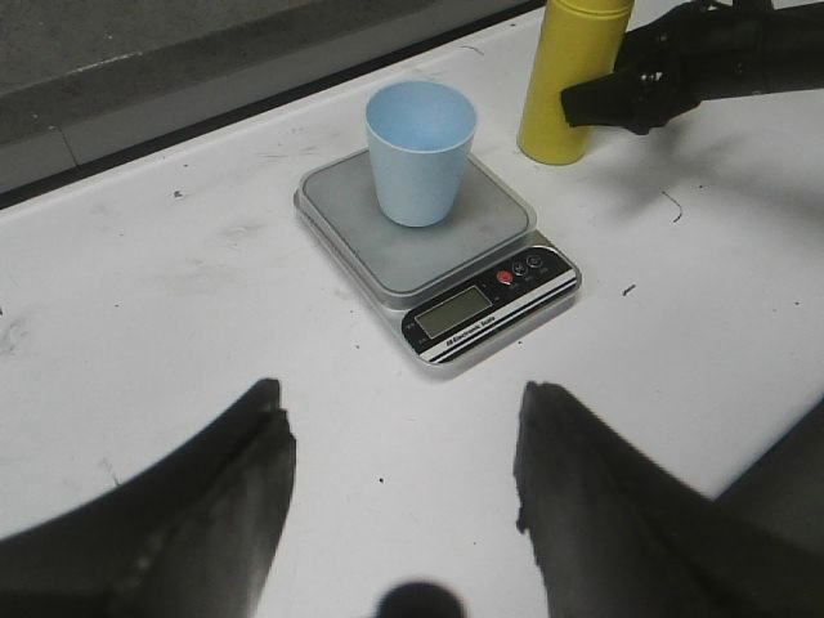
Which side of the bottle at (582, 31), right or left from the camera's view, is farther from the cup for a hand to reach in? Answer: Right.
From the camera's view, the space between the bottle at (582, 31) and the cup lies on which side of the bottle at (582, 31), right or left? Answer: Left.
